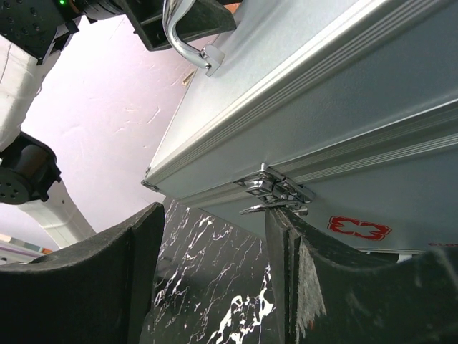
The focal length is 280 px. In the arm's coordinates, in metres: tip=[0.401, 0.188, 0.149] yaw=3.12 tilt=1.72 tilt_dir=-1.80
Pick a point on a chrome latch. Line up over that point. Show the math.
Chrome latch: at (277, 190)
Going straight down, the gripper lands at: (368, 287)
Offset right in the picture ~ 0.029 m (as if seen from straight overhead; perspective puts the point's pixel left of the landing spot)
Offset up in the picture ~ -0.003 m
Picture right, in the arm's axes = (cos(yaw), sin(yaw)) = (cos(3.12), sin(3.12)) = (-1.000, 0.022)
Picture up, in the arm's axes = (-sin(yaw), cos(yaw)) = (-0.022, -1.000)
Move = offset right * picture right + offset up * picture up = 0.029 * (-1.000, 0.022) + (-0.003) * (-0.022, -1.000) = (-0.029, 0.004) m
Target = tip + move = (0.401, 0.188) + (-0.029, 0.004) = (0.372, 0.192) m
Length of the move = sqrt((-0.029)**2 + 0.004**2) = 0.029 m
Lined up before moving (within 0.02 m)? 0.029 >= 0.02, so no
